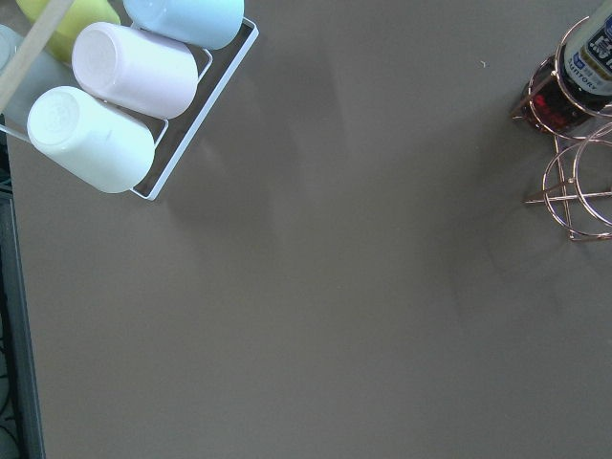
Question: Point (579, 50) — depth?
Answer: The depth is 32.8 cm.

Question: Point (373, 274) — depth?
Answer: The depth is 46.2 cm.

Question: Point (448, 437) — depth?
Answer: The depth is 43.8 cm.

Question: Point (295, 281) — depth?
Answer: The depth is 47.1 cm.

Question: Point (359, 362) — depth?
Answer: The depth is 45.6 cm.

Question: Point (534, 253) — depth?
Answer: The depth is 44.4 cm.

